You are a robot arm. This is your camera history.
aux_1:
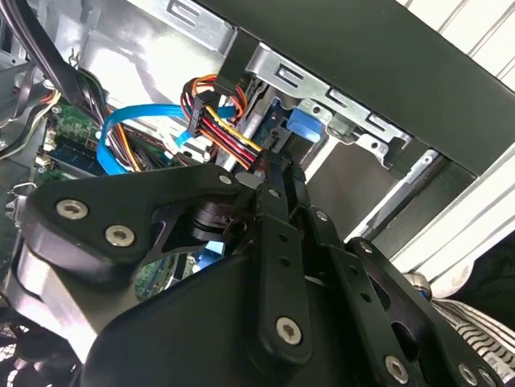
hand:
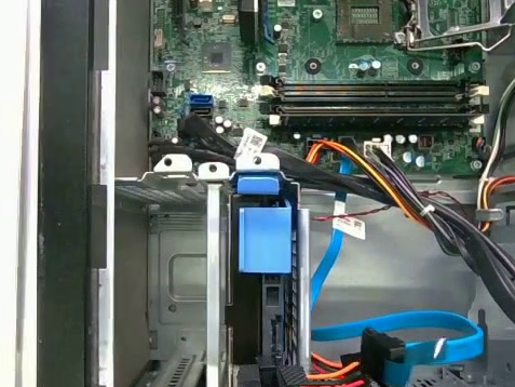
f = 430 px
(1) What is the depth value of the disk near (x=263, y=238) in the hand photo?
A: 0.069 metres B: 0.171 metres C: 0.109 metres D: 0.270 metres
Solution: B: 0.171 metres
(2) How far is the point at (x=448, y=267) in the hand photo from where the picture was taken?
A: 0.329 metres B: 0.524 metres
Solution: A: 0.329 metres
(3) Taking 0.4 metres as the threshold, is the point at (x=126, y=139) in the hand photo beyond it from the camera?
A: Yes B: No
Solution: B: No
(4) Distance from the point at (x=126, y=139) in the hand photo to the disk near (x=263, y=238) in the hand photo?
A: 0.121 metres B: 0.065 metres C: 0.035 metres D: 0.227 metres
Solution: A: 0.121 metres
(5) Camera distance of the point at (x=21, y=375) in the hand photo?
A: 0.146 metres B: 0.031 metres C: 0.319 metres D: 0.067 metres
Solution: C: 0.319 metres
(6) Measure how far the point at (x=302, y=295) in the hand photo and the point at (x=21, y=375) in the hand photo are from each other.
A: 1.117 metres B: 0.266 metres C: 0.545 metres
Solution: B: 0.266 metres
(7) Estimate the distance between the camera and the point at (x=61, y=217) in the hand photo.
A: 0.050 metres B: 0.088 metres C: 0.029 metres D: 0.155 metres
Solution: D: 0.155 metres
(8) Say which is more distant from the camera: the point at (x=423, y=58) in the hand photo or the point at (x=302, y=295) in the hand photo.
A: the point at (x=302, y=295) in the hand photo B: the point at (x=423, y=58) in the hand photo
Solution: B: the point at (x=423, y=58) in the hand photo
